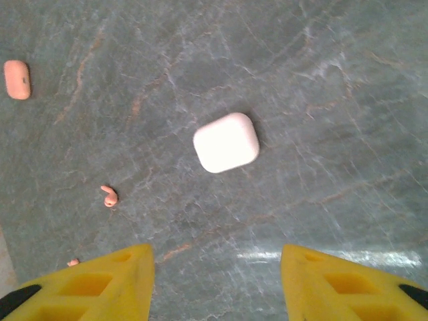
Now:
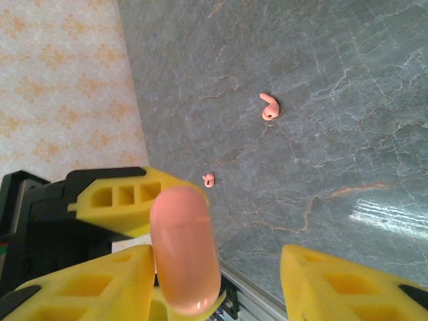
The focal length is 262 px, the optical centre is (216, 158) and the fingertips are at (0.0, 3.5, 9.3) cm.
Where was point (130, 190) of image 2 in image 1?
out of view
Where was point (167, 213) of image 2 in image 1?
out of view
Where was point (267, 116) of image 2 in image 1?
[108, 204]
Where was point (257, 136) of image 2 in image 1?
[107, 219]
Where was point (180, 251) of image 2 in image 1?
out of view
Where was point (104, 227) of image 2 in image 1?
out of view
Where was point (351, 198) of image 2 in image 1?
[174, 259]
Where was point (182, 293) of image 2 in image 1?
out of view
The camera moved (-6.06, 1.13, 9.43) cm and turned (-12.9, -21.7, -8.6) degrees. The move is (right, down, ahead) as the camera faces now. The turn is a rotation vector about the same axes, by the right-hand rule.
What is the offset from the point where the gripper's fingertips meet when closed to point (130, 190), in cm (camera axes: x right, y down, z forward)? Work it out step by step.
In image 1: out of view, so can't triangulate
Estimated depth ≈ 13.3 cm
Right of the camera = (x - centre x) · depth / focal length = (130 - 216) · 13.3 / 262 = -4.4 cm
Down from the camera = (y - centre y) · depth / focal length = (190 - 158) · 13.3 / 262 = 1.6 cm
Offset = (right, down, depth) - fingertips = (-4.4, 1.6, 13.3) - (0.0, 3.5, 9.3) = (-4.4, -1.9, 4.0) cm
Would closing now pinch that exact spot? no
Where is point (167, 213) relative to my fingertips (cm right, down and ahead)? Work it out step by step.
In image 1: out of view, so can't triangulate
Estimated depth ≈ 9.1 cm
Right of the camera = (x - centre x) · depth / focal length = (167 - 216) · 9.1 / 262 = -1.7 cm
Down from the camera = (y - centre y) · depth / focal length = (213 - 158) · 9.1 / 262 = 1.9 cm
Offset = (right, down, depth) - fingertips = (-1.7, 1.9, 9.1) - (0.0, 3.5, 9.3) = (-1.7, -1.6, -0.2) cm
Would closing now pinch that exact spot? maybe
